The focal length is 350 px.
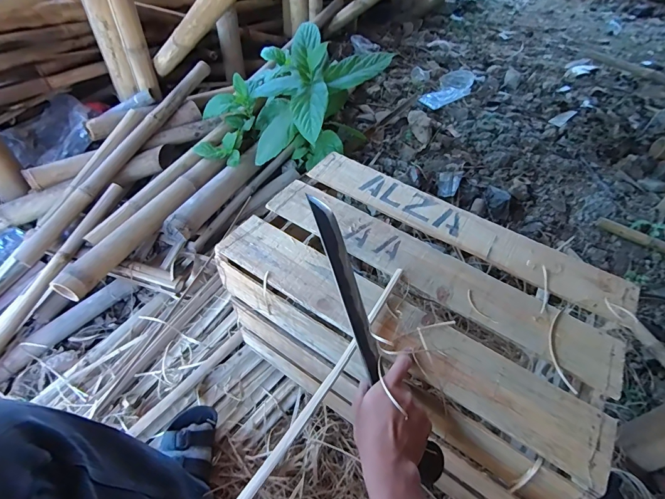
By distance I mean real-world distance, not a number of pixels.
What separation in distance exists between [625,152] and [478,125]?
574 millimetres

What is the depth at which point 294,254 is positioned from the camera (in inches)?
22.64

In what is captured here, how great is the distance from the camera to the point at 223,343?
32.71 inches

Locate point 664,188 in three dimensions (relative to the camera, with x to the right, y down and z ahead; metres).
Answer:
(1.221, -0.225, 1.296)

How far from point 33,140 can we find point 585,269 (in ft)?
5.578

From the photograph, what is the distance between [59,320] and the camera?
2.815 ft

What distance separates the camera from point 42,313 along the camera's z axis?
0.874 m

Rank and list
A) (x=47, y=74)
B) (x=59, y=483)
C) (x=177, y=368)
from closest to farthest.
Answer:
(x=59, y=483) → (x=177, y=368) → (x=47, y=74)

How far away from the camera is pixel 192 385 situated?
76.7cm

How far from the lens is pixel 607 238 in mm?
1152

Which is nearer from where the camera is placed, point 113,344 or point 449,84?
point 113,344

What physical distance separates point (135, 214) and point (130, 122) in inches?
14.21

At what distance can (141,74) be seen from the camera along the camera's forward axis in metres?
1.194

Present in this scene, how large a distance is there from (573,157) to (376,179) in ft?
3.756

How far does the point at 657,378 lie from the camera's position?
875 mm

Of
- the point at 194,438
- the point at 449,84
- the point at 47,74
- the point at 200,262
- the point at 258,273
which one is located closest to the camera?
the point at 258,273

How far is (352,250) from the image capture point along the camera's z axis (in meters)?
0.583

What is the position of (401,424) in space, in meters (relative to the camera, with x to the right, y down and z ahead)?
(0.078, 0.198, 0.399)

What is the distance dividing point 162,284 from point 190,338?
0.509ft

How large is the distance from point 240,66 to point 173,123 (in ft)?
1.821

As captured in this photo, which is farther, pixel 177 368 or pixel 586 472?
pixel 177 368

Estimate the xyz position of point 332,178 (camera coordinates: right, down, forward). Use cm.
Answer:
(-0.1, -14.0, 69.8)
